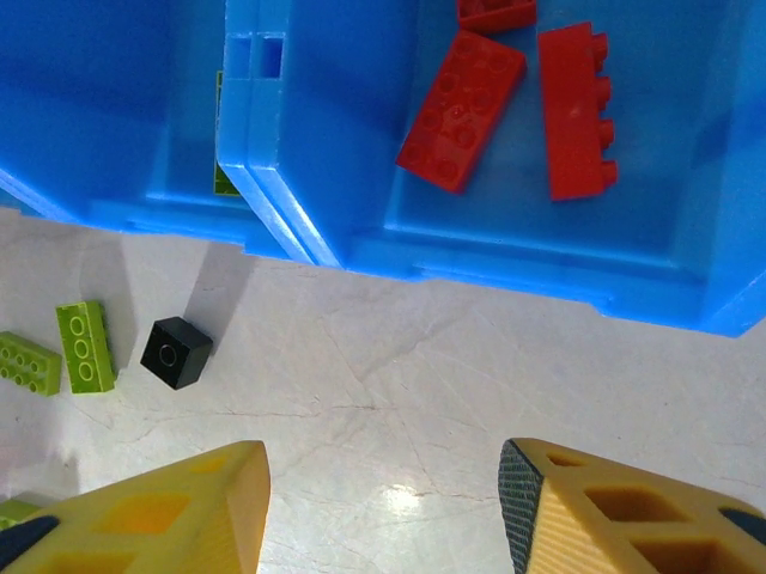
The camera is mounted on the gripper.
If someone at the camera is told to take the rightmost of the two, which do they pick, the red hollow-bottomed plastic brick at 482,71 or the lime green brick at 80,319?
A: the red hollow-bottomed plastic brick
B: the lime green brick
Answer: A
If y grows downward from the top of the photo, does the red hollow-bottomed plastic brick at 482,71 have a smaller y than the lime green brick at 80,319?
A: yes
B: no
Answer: A
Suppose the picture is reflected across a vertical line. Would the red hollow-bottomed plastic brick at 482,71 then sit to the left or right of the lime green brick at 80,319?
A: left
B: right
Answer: A
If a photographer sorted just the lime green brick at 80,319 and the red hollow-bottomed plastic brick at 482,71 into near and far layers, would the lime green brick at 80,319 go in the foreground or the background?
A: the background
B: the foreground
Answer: A
